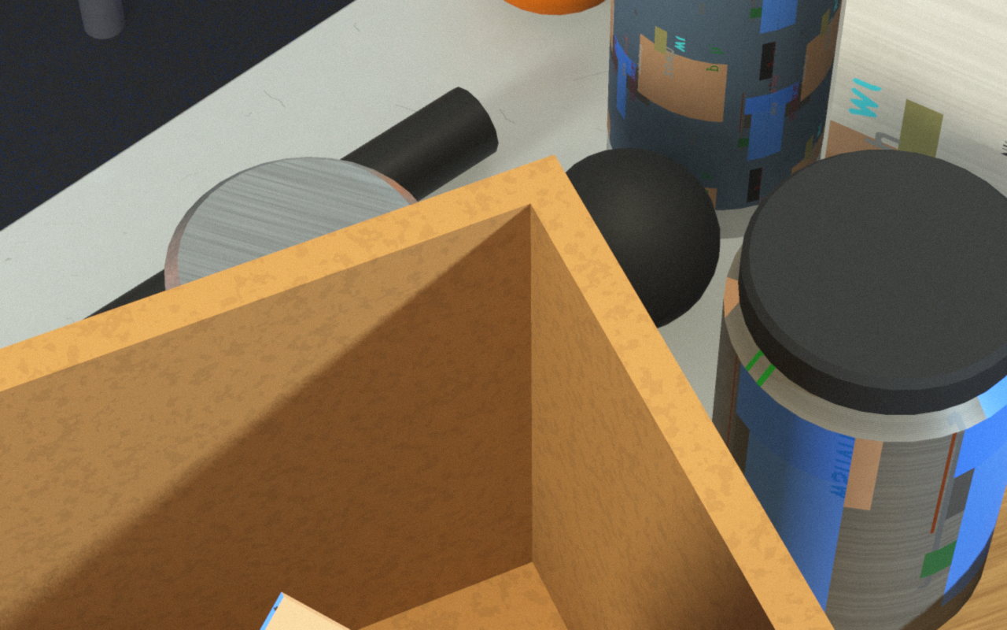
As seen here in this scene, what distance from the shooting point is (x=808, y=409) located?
659 millimetres

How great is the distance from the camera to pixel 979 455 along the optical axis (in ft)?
2.208

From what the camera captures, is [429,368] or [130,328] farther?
[429,368]

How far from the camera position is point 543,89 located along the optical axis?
34.59 inches

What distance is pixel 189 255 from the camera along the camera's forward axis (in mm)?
700

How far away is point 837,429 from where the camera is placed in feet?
2.156

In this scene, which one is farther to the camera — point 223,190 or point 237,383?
point 223,190

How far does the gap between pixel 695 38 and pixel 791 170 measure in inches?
2.99

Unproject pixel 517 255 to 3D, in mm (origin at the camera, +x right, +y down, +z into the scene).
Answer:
(3, -15, 644)

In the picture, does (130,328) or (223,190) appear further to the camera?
(223,190)

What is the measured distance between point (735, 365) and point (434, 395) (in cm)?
7.8

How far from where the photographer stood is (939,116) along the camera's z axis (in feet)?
2.285

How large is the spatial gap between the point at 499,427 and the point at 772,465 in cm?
7.4

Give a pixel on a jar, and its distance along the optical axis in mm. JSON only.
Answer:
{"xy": [872, 380], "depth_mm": 643}

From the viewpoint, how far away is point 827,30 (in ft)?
2.570

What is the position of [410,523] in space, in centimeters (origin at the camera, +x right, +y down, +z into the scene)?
(-2.5, 5.7, 71.9)

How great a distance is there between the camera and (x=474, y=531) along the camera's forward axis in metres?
0.737

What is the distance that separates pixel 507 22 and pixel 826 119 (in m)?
0.114
